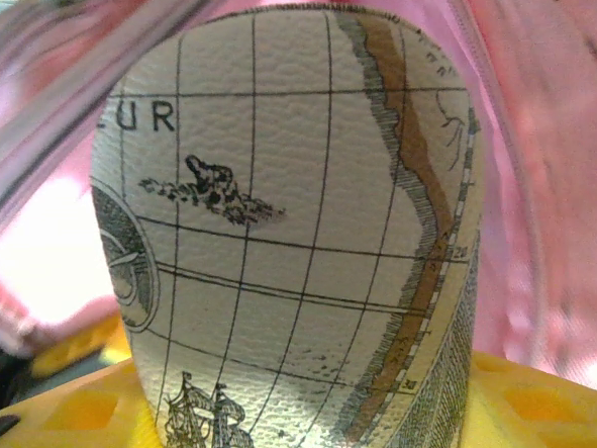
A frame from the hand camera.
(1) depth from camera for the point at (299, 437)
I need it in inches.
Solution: 2.6 inches
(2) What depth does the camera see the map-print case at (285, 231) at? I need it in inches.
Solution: 2.3 inches
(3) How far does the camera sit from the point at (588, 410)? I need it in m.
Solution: 0.062 meters
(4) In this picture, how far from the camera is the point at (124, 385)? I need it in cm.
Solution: 7.4 centimeters
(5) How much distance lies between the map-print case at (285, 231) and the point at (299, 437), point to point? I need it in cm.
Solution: 3.4 centimeters
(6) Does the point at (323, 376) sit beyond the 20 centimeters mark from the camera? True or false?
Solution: false
